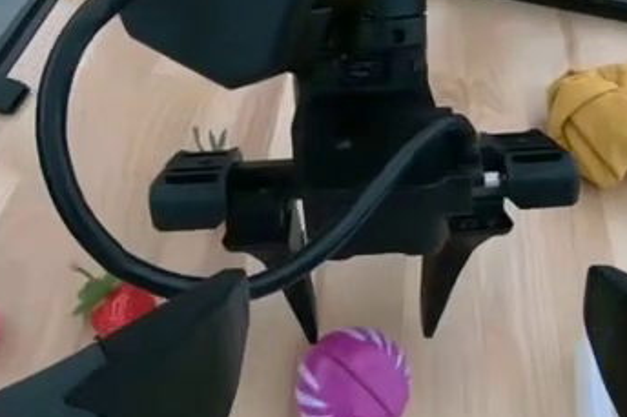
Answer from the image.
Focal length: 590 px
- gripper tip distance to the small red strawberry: 21.9 cm.
